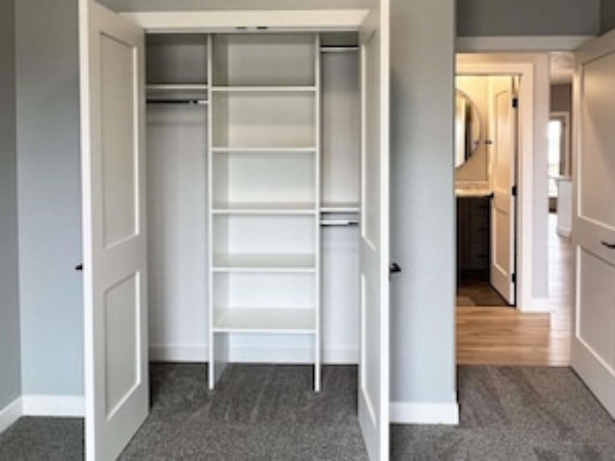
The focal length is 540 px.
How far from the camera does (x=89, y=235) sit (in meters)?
2.25

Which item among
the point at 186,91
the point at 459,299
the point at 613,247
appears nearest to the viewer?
the point at 613,247

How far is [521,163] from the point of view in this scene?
4.72m

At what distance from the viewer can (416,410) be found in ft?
9.45

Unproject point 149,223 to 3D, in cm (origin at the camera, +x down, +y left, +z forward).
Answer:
(-7, 97, 345)

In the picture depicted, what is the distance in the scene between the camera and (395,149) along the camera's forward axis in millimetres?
2665

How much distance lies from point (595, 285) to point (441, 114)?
4.52 ft

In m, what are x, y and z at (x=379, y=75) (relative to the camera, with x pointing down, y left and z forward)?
(-0.63, -0.29, 2.11)

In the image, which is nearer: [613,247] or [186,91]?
[613,247]

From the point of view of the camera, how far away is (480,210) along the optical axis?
5.69 m

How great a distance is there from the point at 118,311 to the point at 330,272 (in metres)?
1.29

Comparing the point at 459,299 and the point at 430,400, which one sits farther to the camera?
the point at 459,299

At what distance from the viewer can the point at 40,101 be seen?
279cm

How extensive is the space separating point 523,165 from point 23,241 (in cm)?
389

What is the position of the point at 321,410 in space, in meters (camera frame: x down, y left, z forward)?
(0.92, -0.09, 3.01)

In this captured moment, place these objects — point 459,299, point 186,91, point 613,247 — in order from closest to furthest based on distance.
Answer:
1. point 613,247
2. point 186,91
3. point 459,299

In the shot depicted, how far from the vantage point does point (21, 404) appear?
120 inches

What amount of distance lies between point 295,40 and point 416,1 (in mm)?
889

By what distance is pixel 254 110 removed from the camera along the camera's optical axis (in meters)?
3.33

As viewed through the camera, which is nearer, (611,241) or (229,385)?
(611,241)

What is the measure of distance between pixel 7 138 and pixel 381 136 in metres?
1.91

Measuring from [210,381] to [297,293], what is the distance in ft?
2.38

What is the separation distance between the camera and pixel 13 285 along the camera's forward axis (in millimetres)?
2898
